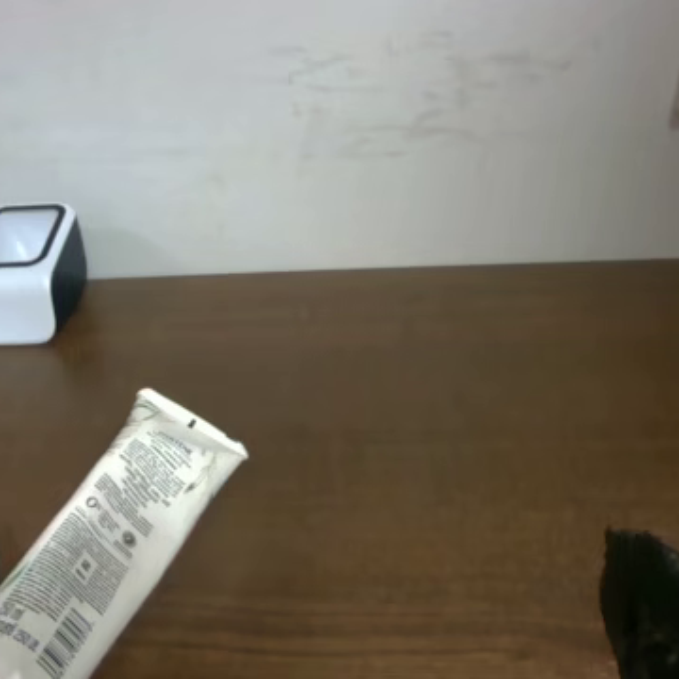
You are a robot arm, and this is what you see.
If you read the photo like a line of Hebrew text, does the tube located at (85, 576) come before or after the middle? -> After
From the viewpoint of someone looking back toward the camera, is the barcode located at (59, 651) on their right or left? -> Right
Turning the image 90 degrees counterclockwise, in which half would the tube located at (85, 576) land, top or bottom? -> Bottom
